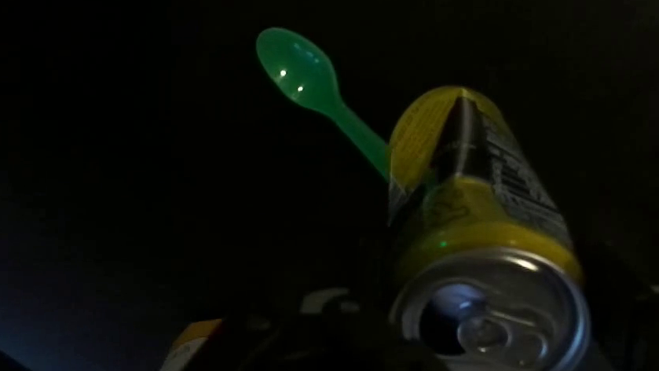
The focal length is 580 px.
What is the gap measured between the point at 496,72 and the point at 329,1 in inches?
3.89

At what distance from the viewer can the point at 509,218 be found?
0.148m

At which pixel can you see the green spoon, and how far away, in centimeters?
(298, 72), 33.0 centimeters

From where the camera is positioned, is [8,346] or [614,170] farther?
[8,346]

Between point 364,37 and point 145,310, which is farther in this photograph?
point 145,310

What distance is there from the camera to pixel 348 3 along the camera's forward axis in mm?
317

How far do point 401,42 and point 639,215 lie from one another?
168 millimetres

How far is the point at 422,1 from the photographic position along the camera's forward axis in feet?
1.008

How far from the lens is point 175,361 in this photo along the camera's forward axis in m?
0.388

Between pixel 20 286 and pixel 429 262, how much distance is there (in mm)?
388

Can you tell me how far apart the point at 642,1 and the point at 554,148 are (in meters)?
0.086

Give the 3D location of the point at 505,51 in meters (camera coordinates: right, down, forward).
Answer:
(0.095, -0.072, 0.306)

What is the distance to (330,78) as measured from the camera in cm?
32.9

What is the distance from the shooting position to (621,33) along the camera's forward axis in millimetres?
289

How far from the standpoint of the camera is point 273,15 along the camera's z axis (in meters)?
0.328

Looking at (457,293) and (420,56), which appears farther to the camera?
(420,56)

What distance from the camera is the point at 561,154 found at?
12.46 inches

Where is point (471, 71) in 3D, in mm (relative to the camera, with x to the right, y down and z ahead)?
(78, -63, 313)
